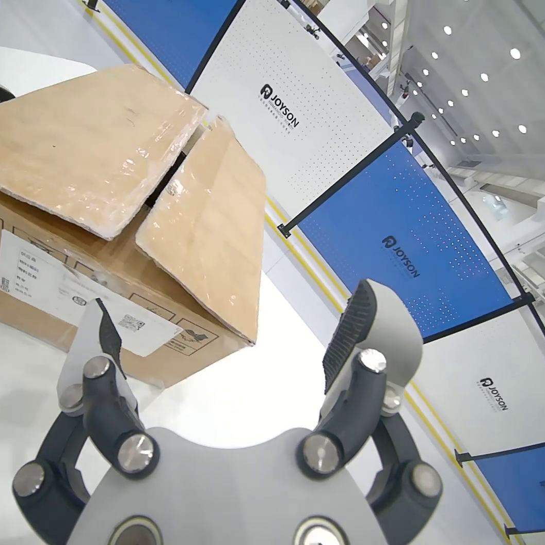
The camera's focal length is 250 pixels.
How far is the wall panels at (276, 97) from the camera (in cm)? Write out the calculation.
Actual size ≈ 141.2 cm
Opposite edges: (224, 35), (342, 175)
Apparent size = √((342 − 224)² + (175 − 35)²) = 183 px
Depth = focal length × actual size / apparent size = 250 × 141.2 / 183 = 192.9 cm
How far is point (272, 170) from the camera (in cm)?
214.3
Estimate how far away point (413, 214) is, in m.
1.821
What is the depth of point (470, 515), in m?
1.992
